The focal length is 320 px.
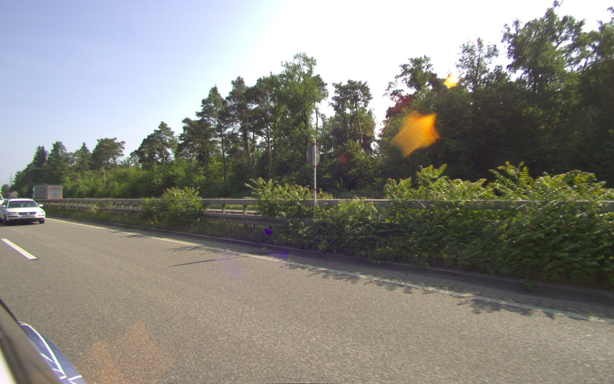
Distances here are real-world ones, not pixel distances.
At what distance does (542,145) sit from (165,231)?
35.5 meters

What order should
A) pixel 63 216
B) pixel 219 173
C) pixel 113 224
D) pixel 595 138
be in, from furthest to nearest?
pixel 219 173 > pixel 595 138 > pixel 63 216 > pixel 113 224

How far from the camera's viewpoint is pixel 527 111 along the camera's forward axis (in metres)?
32.5

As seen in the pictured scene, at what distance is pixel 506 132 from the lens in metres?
33.1

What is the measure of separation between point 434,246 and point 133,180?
281ft

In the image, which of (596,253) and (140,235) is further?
(140,235)

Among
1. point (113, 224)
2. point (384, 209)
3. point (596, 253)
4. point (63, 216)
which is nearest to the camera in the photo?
point (596, 253)

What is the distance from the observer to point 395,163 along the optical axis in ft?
115

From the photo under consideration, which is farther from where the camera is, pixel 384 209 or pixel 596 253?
pixel 384 209

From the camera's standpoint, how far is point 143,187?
73.2 metres

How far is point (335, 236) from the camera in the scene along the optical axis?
289 inches

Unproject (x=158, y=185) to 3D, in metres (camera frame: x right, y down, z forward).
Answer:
(-31.85, -1.19, 70.77)

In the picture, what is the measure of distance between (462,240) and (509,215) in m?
0.95

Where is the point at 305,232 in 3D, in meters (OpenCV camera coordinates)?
(0.07, 0.99, 7.86)

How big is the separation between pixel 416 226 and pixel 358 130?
196ft

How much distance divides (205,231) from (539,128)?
1344 inches

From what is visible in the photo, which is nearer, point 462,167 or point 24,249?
point 24,249

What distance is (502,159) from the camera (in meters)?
33.6

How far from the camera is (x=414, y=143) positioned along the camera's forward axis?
38053 mm

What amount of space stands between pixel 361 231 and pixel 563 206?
3581 millimetres

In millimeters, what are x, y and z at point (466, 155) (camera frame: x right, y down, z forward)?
(18639, -3930, 36289)

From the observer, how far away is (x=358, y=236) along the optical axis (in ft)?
23.3

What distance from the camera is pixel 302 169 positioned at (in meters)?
42.5
